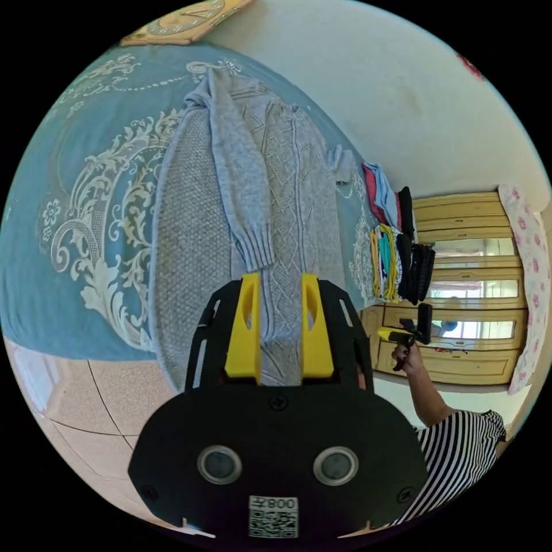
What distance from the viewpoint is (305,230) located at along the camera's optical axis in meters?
0.314

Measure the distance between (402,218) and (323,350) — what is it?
3.886 ft

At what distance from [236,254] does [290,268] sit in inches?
4.10

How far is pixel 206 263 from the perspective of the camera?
0.620 ft

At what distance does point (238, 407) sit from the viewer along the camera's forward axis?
45 millimetres

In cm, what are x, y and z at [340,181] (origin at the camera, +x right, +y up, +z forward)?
(20.3, 32.3, 44.5)

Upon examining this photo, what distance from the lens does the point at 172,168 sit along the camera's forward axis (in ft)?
0.489

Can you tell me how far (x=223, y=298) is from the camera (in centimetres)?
9.6

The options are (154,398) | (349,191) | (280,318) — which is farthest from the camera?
(349,191)

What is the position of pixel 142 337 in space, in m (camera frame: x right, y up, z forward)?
(-0.150, -0.063, 0.133)

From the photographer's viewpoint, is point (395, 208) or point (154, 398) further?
point (395, 208)

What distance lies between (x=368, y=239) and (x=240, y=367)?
0.716 meters

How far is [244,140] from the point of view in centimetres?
21.5

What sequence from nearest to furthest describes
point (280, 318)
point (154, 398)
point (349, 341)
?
point (349, 341) < point (154, 398) < point (280, 318)

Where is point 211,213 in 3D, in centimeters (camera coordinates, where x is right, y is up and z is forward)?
(-8.8, 8.9, 19.3)

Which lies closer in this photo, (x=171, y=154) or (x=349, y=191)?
(x=171, y=154)

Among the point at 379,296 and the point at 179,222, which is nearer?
the point at 179,222

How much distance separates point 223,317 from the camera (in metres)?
0.084

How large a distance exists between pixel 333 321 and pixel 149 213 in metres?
0.212

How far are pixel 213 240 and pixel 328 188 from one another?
354 mm

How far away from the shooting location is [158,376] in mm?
150

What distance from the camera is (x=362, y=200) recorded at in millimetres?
605

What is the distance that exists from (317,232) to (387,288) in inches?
17.85
